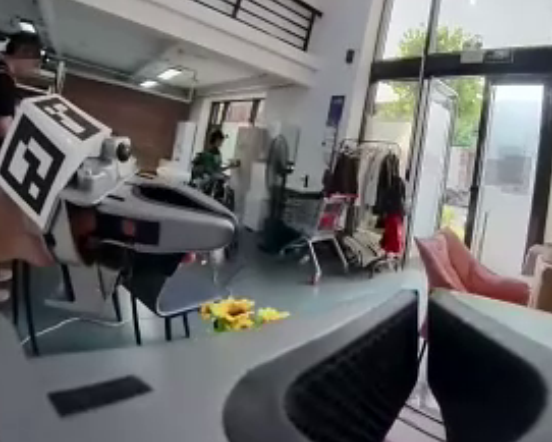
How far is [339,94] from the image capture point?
13.537 ft

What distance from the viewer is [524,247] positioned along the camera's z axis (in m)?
2.363

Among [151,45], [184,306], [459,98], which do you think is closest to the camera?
[184,306]

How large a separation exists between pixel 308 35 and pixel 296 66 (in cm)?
74.6

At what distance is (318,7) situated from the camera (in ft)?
14.903

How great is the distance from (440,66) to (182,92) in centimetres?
574.7

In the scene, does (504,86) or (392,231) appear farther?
(392,231)

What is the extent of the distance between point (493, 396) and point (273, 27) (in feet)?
17.208

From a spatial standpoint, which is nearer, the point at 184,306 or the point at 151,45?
the point at 184,306

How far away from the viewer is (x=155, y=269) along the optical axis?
0.989 ft

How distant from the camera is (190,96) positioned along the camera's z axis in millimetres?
7082

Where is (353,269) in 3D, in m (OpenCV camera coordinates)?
(0.853, 0.584, 3.619)

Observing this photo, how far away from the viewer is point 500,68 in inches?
92.88

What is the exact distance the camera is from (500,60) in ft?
7.688

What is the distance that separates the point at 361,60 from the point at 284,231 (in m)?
2.536

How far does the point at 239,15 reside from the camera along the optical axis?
414.0 centimetres

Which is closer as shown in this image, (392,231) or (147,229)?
(147,229)

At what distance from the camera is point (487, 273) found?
5.782ft

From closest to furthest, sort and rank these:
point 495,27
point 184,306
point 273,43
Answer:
1. point 184,306
2. point 495,27
3. point 273,43

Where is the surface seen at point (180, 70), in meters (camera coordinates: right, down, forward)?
(-1.919, -2.593, 5.647)

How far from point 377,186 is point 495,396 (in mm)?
3389

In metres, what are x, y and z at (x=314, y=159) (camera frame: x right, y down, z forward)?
(0.528, -0.875, 4.541)

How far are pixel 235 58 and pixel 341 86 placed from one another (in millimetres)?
1518
